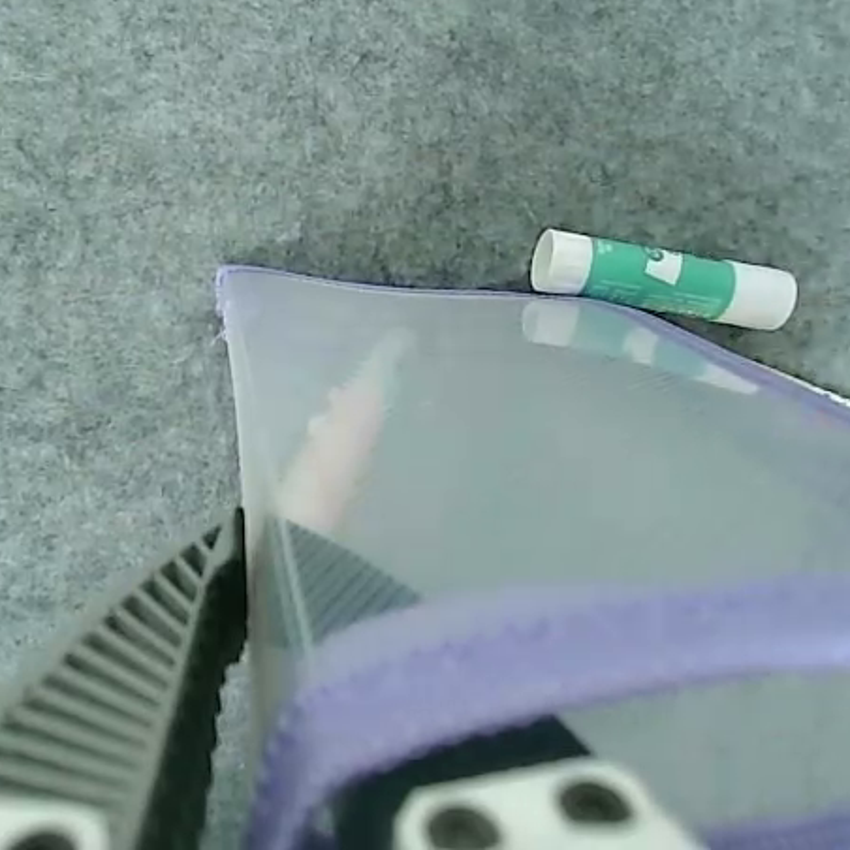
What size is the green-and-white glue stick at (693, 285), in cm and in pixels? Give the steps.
Physical size ≈ 8.4 cm
Endpoints: (533, 258), (794, 303)
Size in pixels = √((794 - 533)² + (303 - 258)²) = 265 px
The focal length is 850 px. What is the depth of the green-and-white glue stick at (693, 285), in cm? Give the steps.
Distance = focal length · physical size / size in pixels = 850 · 8.4 / 265 = 26.9 cm
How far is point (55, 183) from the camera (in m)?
0.265
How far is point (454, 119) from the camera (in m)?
0.277
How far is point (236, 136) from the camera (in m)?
0.270
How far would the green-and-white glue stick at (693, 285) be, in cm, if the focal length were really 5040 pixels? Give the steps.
Distance = focal length · physical size / size in pixels = 5040 · 8.4 / 265 = 159.8 cm
